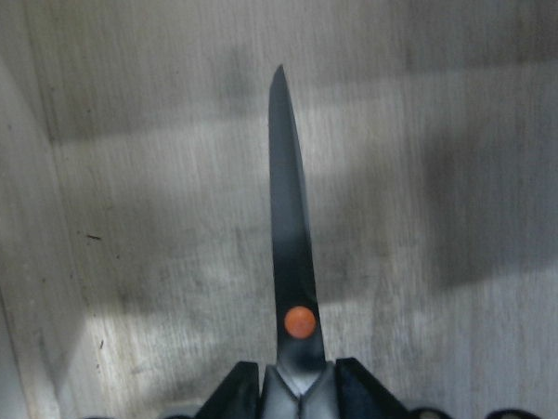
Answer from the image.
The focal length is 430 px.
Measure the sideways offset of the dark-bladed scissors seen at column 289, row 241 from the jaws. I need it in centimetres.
0.3 to the left
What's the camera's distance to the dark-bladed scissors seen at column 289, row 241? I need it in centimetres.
13.6
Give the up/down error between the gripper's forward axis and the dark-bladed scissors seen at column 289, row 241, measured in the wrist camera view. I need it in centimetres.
5.5 up
